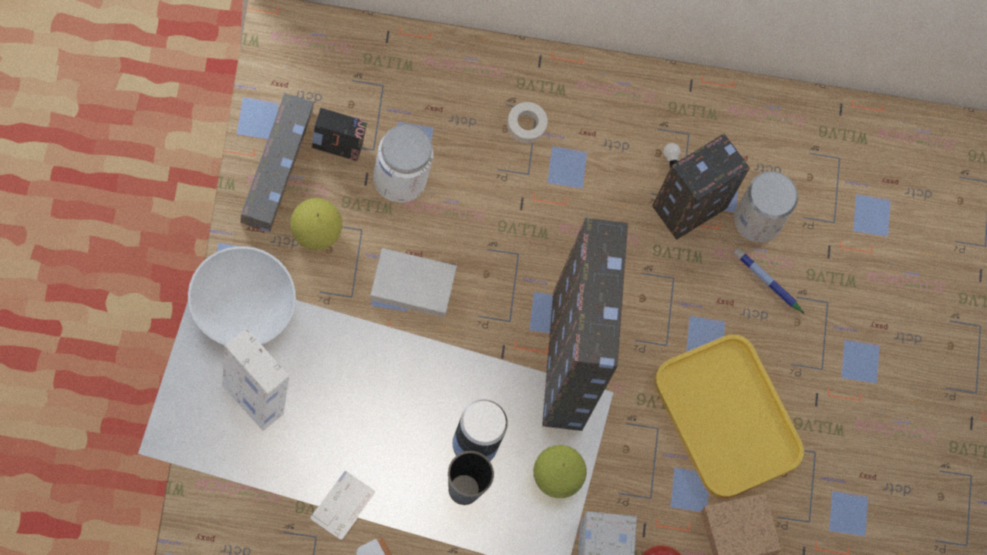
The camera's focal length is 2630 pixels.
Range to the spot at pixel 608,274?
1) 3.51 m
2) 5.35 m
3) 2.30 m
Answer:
1)
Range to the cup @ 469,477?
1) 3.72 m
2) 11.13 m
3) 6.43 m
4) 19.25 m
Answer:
1)
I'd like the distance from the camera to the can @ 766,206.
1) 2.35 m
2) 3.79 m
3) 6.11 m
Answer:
2)
